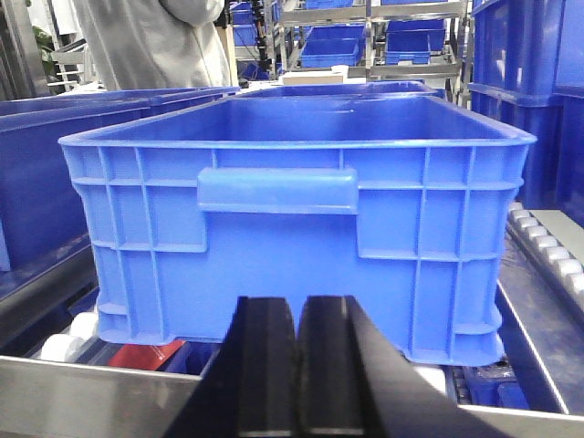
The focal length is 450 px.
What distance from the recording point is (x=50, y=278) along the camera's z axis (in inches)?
17.96

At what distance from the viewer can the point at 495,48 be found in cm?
79.7

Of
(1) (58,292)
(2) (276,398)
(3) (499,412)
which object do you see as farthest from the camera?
(1) (58,292)

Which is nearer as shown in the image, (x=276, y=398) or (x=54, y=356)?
(x=276, y=398)

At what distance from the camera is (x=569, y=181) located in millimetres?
580

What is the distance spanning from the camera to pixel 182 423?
69mm

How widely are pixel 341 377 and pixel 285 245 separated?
23.0 centimetres

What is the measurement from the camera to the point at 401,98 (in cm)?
67.1

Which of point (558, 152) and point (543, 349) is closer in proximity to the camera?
point (543, 349)

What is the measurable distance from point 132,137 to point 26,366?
0.188 meters

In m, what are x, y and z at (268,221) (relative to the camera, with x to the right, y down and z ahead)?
(-0.016, 0.011, 0.307)

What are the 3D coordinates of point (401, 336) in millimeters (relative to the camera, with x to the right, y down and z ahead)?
(79, 95, 327)

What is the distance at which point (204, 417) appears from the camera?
71 mm

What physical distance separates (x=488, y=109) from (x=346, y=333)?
0.839 meters

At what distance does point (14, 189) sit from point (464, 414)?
19.92 inches

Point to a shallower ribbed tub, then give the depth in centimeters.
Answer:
[301,229], 30.7 centimeters

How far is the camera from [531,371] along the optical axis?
0.994 ft

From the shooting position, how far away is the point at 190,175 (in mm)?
303
